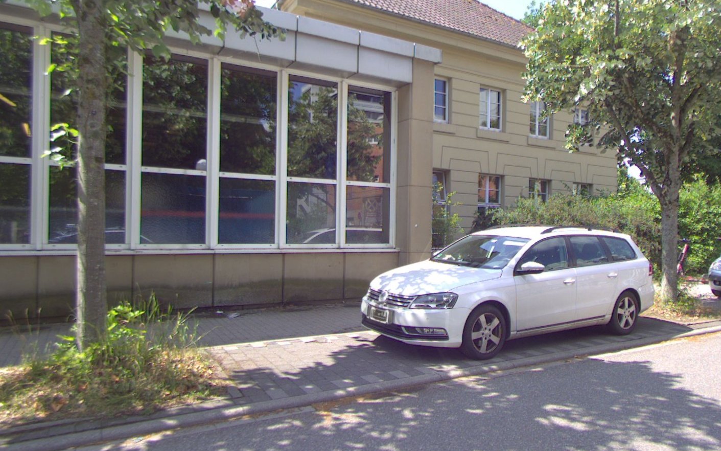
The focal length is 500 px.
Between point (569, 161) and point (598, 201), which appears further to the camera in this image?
point (569, 161)

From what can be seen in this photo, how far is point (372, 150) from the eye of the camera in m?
11.2

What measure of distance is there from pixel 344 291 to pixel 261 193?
8.56 feet

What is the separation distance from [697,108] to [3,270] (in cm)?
1243

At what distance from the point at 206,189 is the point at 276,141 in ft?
4.77

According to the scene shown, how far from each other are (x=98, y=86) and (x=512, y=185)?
1664cm

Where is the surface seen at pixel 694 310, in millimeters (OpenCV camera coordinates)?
(5827, 1418, 8469)

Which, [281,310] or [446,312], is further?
[281,310]

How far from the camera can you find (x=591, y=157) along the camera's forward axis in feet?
70.0

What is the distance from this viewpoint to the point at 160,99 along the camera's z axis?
1220 cm

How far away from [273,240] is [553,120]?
15.3 meters

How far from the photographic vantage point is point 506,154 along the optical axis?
1895 cm

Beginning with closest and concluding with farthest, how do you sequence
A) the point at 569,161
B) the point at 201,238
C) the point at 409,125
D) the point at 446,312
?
the point at 446,312, the point at 201,238, the point at 409,125, the point at 569,161

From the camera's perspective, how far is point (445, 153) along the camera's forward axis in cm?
1757

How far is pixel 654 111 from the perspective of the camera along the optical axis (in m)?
8.79

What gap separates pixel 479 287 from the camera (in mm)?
5644

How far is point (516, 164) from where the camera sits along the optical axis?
19.1m

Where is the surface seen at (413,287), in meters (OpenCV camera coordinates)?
(0.60, 0.66, 5.63)

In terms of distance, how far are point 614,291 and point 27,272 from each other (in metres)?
8.09

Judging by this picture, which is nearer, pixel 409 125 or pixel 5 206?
pixel 5 206

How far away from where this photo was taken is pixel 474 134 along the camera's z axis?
18148 millimetres

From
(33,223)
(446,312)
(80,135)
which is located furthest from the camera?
(33,223)

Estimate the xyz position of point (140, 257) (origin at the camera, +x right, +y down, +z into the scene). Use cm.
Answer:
(-332, 47, 780)
